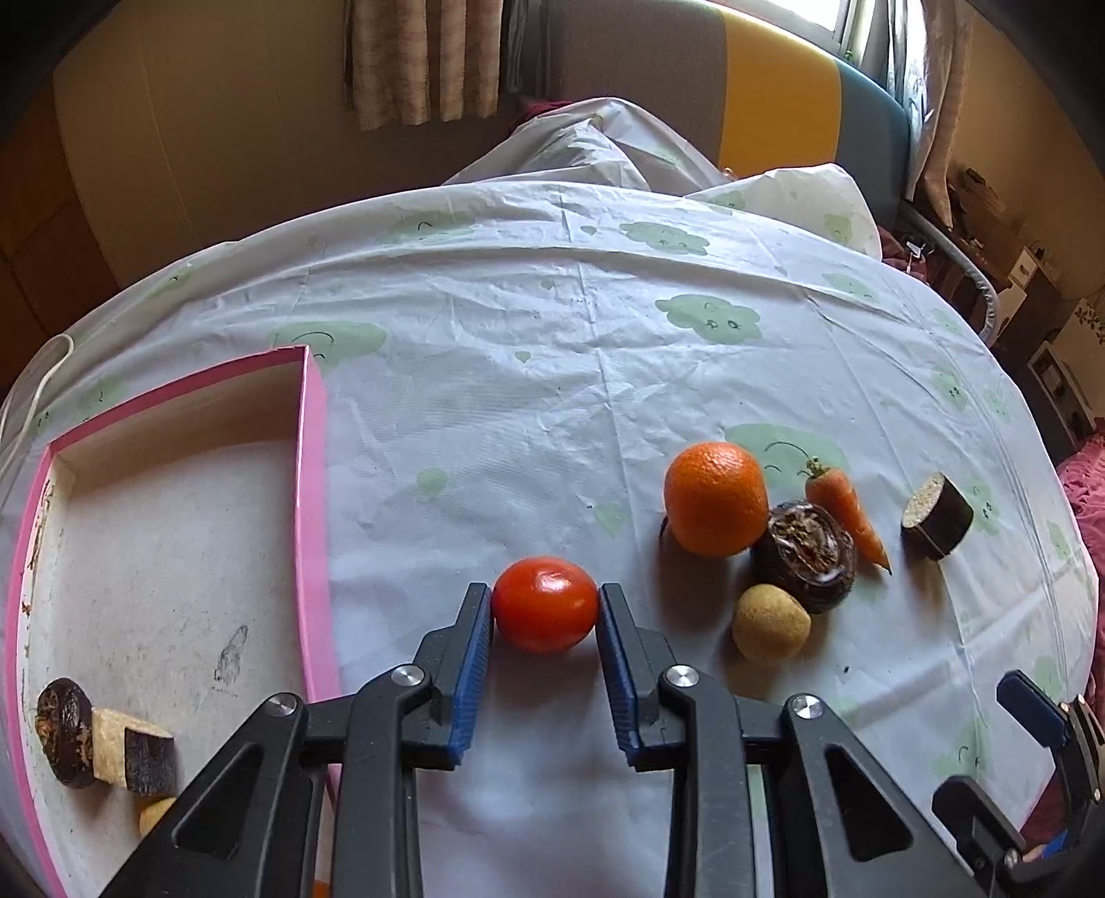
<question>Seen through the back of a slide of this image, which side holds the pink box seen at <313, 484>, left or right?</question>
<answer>right</answer>
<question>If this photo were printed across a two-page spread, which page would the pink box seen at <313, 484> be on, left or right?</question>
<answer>left</answer>
